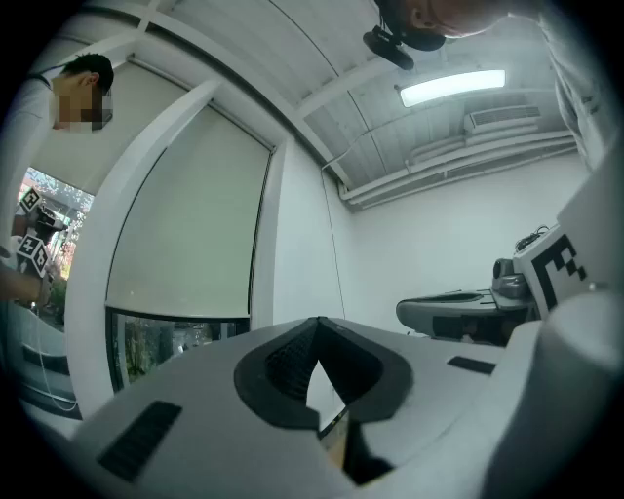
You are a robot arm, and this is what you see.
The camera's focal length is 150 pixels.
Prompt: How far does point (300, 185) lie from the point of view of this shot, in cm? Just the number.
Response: 121.5

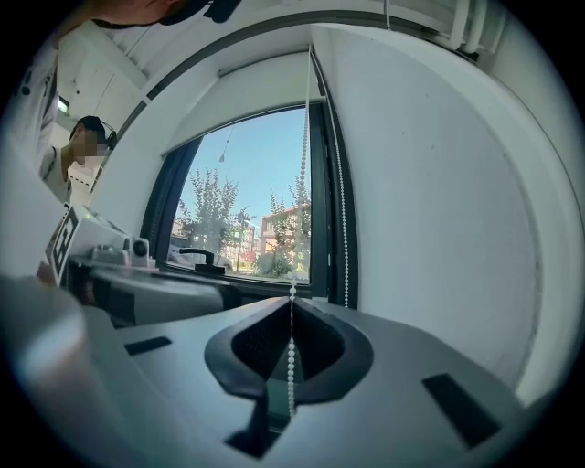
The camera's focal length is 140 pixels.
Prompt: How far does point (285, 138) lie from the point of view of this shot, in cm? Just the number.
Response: 42.8

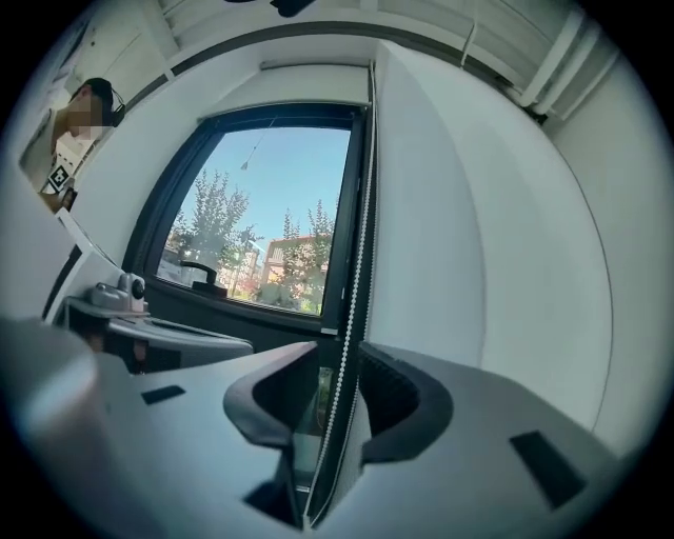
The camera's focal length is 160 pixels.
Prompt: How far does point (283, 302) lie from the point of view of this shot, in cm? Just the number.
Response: 35.6

